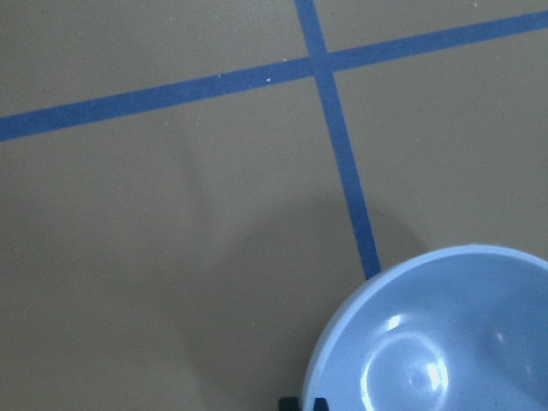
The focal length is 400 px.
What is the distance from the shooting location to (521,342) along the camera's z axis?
0.595 ft

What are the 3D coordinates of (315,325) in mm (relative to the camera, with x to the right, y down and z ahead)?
(21, 59, 197)

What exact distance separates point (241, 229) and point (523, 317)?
13.4 cm

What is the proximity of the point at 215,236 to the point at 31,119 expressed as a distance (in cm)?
9.3

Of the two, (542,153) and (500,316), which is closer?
(500,316)

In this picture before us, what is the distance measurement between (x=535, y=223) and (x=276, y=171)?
0.157 meters

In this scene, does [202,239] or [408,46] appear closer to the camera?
[202,239]

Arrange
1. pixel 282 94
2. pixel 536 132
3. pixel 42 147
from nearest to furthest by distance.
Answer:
pixel 42 147 → pixel 282 94 → pixel 536 132

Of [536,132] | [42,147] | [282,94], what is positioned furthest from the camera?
[536,132]

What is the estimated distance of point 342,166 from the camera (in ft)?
0.661

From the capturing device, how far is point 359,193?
203mm

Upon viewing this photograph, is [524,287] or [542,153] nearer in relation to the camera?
[524,287]

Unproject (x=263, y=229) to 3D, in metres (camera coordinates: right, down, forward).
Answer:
(-0.005, 0.011, 0.191)

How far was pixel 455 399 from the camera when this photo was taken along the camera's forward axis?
0.626 ft

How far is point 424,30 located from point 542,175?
109 millimetres

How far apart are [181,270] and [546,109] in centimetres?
22.4

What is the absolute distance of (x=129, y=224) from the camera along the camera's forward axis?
17.7 centimetres

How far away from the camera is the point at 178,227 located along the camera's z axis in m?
0.182

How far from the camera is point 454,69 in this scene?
0.709 feet

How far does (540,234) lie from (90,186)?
0.243m

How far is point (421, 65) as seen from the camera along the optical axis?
0.212 metres

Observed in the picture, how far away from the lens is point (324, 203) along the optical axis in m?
0.199

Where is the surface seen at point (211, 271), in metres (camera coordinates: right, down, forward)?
(-0.029, 0.030, 0.186)
